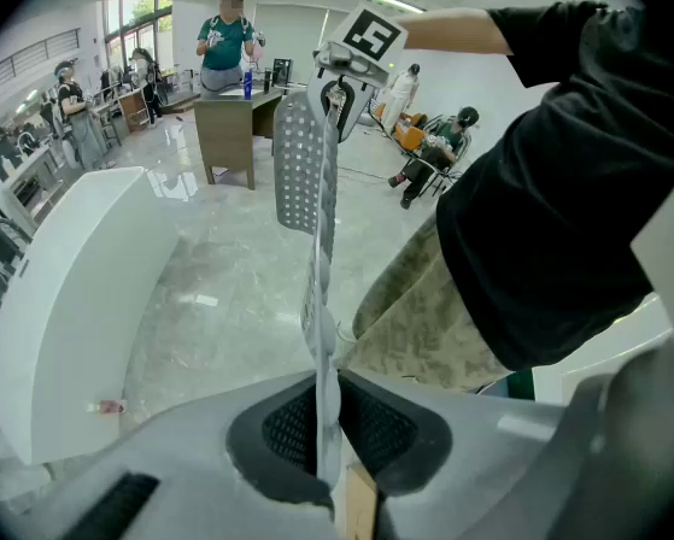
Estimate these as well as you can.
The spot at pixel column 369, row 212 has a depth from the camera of 1668 millimetres.
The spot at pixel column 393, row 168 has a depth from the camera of 2428 millimetres.
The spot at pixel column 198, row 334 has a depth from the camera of 789 millimetres.
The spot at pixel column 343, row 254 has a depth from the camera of 1319 millimetres.
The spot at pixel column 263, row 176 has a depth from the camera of 1589 millimetres.
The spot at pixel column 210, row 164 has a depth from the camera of 1221 millimetres.
